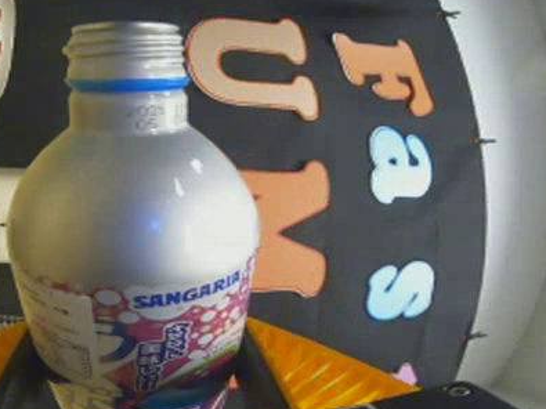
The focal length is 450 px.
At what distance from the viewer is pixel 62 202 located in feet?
0.291

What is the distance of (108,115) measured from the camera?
92 mm

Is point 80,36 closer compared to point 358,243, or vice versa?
point 80,36

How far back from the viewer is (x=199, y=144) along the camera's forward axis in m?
0.105

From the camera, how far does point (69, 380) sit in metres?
0.111

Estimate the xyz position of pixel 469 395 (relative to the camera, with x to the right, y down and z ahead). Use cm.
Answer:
(5.3, 5.3, 9.4)

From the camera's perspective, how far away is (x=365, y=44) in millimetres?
1025

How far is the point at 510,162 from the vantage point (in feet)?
5.033

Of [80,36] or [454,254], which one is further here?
[454,254]

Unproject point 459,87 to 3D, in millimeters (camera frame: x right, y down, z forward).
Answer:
(543, -342, 1152)

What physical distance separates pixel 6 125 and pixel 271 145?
1.711 feet

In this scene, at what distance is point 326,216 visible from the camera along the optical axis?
0.969m

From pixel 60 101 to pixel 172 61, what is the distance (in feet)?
2.481

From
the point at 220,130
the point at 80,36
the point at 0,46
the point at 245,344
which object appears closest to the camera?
the point at 80,36

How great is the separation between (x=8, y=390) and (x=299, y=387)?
0.075 meters

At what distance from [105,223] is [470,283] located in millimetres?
1258

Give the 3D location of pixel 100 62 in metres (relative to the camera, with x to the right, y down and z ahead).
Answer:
(-0.036, -0.035, 0.087)

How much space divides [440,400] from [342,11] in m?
1.095

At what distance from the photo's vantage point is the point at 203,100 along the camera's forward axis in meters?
0.869

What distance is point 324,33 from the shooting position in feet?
3.220

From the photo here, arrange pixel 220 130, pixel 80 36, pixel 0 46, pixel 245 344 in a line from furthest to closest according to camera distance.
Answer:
pixel 220 130
pixel 0 46
pixel 245 344
pixel 80 36

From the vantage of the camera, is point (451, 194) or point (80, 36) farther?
point (451, 194)

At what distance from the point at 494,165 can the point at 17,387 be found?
1653 mm
